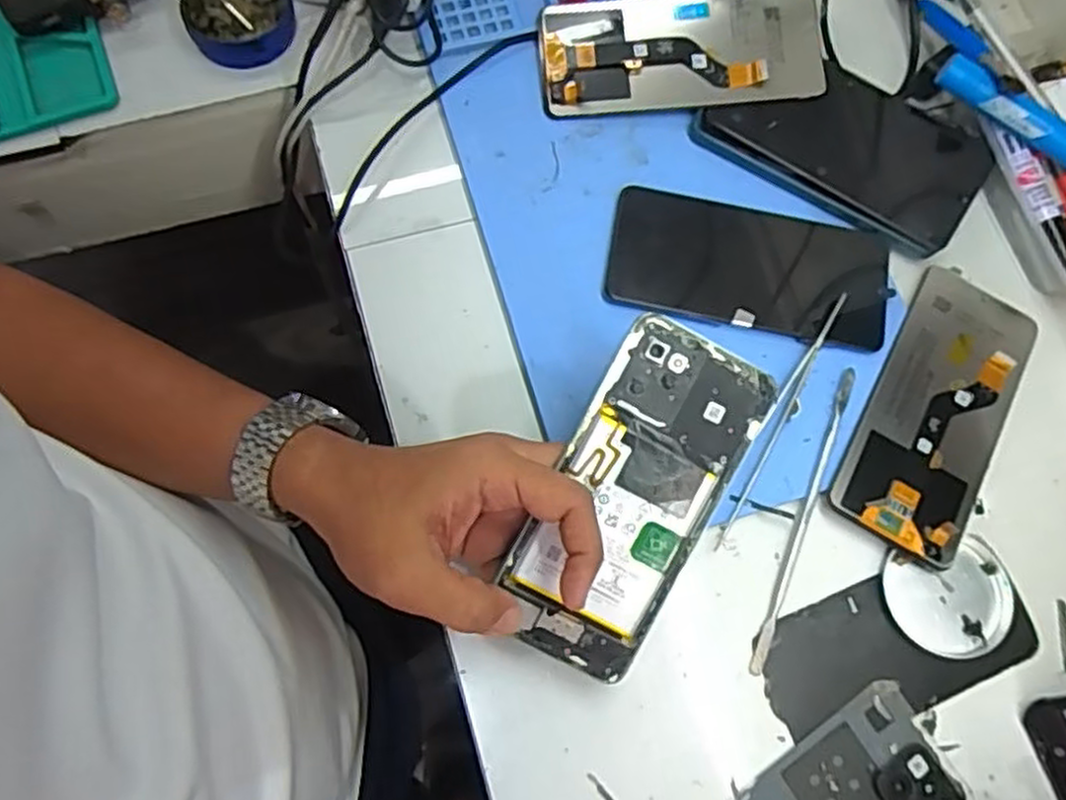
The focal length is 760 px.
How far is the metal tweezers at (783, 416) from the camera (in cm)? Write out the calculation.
Edges: (841, 294), (717, 549)
Actual size parallel to the image plane ≈ 15.2 cm
Apparent size = √((841 − 717)² + (549 − 294)²) = 284 px
Depth = focal length × actual size ÷ apparent size = 760 × 15.2 ÷ 284 = 40.7 cm
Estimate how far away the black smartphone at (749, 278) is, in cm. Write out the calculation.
Edges: (609, 238), (891, 297)
Actual size parallel to the image plane ≈ 16.1 cm
Apparent size = √((891 − 609)² + (297 − 238)²) = 288 px
Depth = focal length × actual size ÷ apparent size = 760 × 16.1 ÷ 288 = 42.5 cm
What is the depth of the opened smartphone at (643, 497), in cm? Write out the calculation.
Edges: (715, 343), (543, 652)
Actual size parallel to the image plane ≈ 16.3 cm
Apparent size = √((715 − 543)² + (652 − 343)²) = 354 px
Depth = focal length × actual size ÷ apparent size = 760 × 16.3 ÷ 354 = 35.0 cm
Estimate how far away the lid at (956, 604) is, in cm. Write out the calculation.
Edges: (883, 597), (1015, 597)
Actual size parallel to the image plane ≈ 6.8 cm
Apparent size = 1015 − 883 = 132 px
Depth = focal length × actual size ÷ apparent size = 760 × 6.8 ÷ 132 = 39.2 cm
